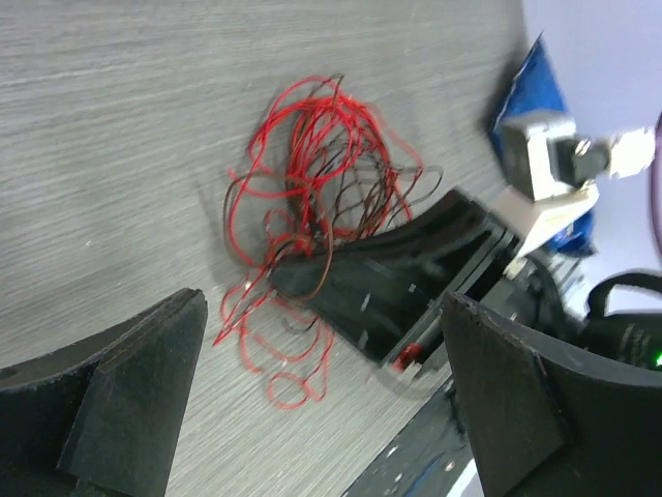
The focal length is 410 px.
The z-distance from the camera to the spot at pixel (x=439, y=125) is 16.0 inches.
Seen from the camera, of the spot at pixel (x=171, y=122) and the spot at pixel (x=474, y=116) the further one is the spot at pixel (x=474, y=116).
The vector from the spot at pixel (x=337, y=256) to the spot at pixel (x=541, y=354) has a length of 5.9 inches.
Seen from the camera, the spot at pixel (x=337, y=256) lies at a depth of 8.9 inches.
